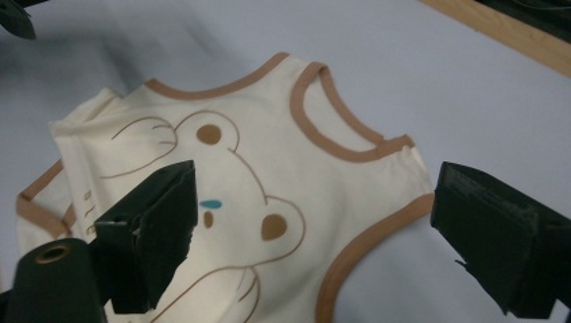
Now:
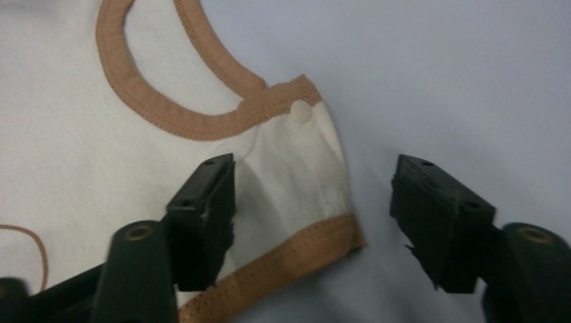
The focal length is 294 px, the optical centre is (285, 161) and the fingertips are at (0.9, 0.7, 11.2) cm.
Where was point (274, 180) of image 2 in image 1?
[399, 179]
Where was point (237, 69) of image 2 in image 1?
[368, 130]
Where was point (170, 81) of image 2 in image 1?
[334, 135]
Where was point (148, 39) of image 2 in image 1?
[317, 114]
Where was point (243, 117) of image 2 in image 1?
[377, 152]
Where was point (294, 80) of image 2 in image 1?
[401, 136]
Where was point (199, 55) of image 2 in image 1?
[346, 123]
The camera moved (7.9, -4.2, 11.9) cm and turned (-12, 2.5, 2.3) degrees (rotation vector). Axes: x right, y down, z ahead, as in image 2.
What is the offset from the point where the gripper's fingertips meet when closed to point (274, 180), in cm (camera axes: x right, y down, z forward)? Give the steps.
In image 1: (399, 179)
Lens distortion: small
Without the rotation = (399, 179) rotated by (12, -2.5, -2.3) degrees = (385, 113)
Parallax in x = 385 - 274 = 111 px
Pixels from centre = 385 - 285 = 100 px
Depth = (focal length * move right - pixels from centre * move ahead) / parallax = (294 * 7.9 - 100 * 11.9) / 111 = (2322.6 - 1190) / 111 = 1132.6 / 111 = 10.2 cm
Right of the camera = (x - centre x) * depth / focal length = (274 - 285) * 10.2 / 294 = -0.4 cm
Down from the camera = (y - centre y) * depth / focal length = (180 - 161) * 10.2 / 294 = 0.7 cm
From the fingertips = (right, down, depth) - fingertips = (-0.4, 0.7, 10.2) - (0.9, 0.7, 11.2) = (-1.3, 0.0, -1.0) cm
Between the fingers? yes
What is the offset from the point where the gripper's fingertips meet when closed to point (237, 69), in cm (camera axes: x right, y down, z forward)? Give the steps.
In image 1: (368, 130)
Lens distortion: small
Without the rotation = (368, 130) rotated by (12, -2.5, -2.3) degrees = (355, 63)
Parallax in x = 355 - 237 = 118 px
Pixels from centre = 355 - 285 = 70 px
Depth = (focal length * move right - pixels from centre * move ahead) / parallax = (294 * 7.9 - 70 * 11.9) / 118 = (2322.6 - 833) / 118 = 1489.6 / 118 = 12.6 cm
Right of the camera = (x - centre x) * depth / focal length = (237 - 285) * 12.6 / 294 = -2.1 cm
Down from the camera = (y - centre y) * depth / focal length = (69 - 161) * 12.6 / 294 = -3.9 cm
From the fingertips = (right, down, depth) - fingertips = (-2.1, -3.9, 12.6) - (0.9, 0.7, 11.2) = (-3.0, -4.6, 1.4) cm
Between the fingers? no
